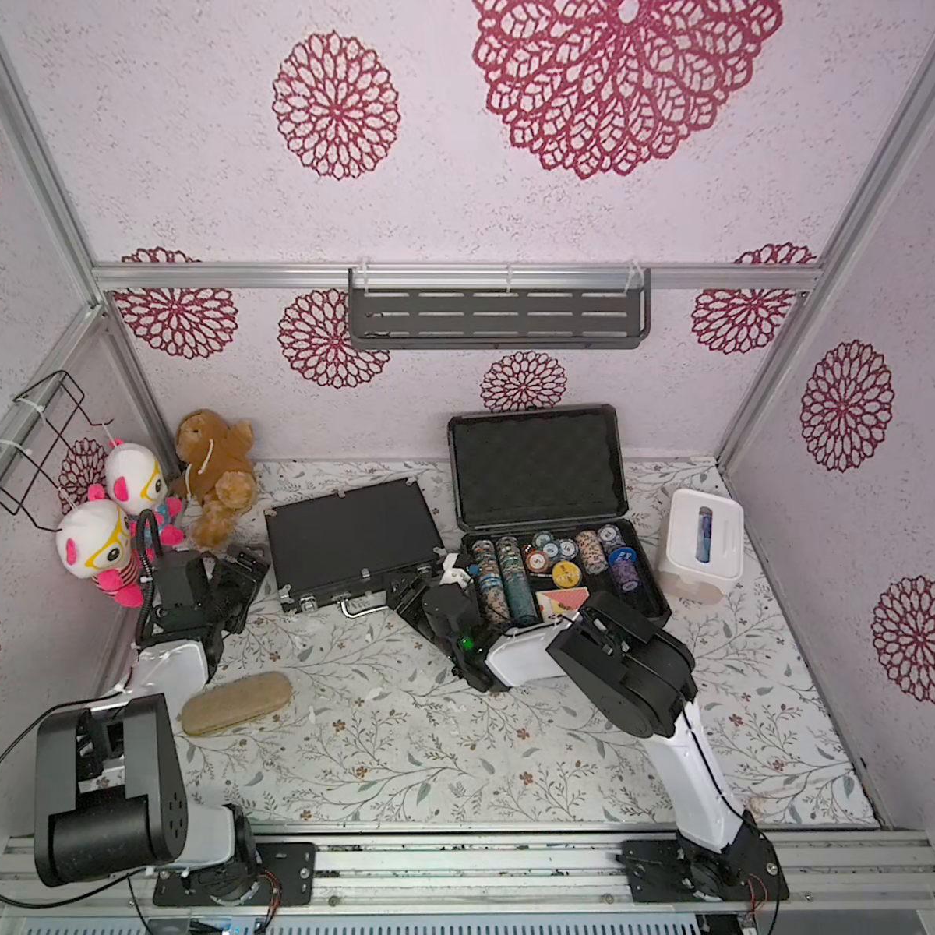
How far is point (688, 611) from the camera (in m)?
1.014
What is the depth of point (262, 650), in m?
0.967
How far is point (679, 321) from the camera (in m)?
1.038
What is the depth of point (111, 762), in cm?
48.3
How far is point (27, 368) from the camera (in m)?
0.823
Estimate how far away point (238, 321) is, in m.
1.027
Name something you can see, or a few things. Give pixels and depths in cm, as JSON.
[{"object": "brown teddy bear", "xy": [216, 467], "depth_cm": 111.2}, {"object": "white tissue box", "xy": [704, 537], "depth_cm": 104.8}]
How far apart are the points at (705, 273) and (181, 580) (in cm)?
91.6
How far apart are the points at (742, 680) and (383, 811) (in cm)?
60.2
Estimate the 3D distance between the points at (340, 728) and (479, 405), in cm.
66.7
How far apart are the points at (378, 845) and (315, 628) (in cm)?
35.1
